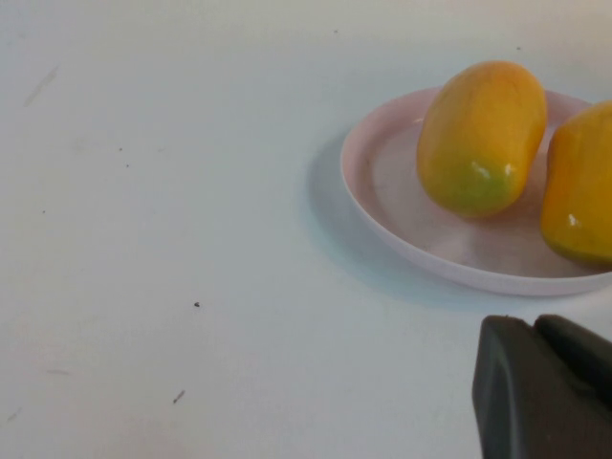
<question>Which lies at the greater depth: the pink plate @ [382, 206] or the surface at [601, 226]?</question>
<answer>The pink plate @ [382, 206] is deeper.</answer>
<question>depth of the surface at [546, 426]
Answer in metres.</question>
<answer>Estimated at 0.072 metres.</answer>
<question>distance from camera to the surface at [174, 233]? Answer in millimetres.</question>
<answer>About 327 millimetres from the camera.</answer>
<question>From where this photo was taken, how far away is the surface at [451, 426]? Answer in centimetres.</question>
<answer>I'd say 23.6 centimetres.</answer>
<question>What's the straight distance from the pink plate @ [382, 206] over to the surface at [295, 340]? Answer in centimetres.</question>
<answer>Looks like 10.8 centimetres.</answer>
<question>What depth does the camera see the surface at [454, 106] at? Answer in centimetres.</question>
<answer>That's 30.2 centimetres.</answer>
